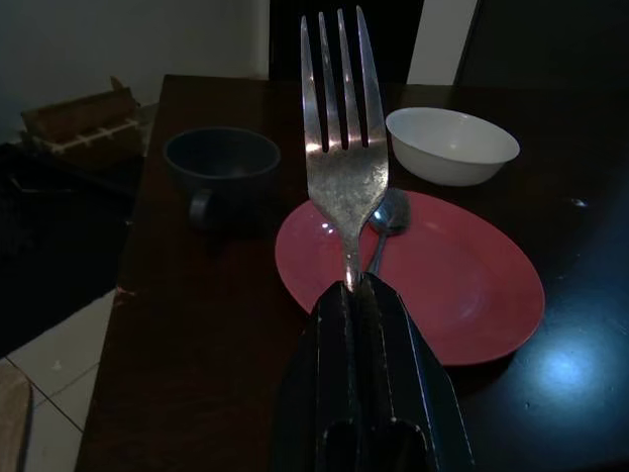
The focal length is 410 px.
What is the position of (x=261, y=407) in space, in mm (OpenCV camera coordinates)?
(-29, 93, 222)

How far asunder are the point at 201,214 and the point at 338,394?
252mm

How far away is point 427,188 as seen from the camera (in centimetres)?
43.7

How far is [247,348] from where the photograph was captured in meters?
0.251

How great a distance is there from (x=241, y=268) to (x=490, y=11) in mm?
1064

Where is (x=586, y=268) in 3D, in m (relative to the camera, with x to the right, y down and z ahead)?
(0.241, 0.029, 0.361)

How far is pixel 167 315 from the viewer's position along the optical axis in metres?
0.269

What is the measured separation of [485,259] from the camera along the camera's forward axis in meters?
0.334

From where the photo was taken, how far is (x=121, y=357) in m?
0.242

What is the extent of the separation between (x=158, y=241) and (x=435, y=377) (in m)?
0.297

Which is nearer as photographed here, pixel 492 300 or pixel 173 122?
pixel 492 300

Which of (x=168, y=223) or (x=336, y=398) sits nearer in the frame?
(x=336, y=398)

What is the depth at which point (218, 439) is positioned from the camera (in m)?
0.206

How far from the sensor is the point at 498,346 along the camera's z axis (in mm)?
258

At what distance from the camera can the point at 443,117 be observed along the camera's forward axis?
517 mm

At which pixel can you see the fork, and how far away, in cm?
(340, 158), 12.1 cm

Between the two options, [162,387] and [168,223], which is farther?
[168,223]

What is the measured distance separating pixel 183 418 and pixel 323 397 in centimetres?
17.5
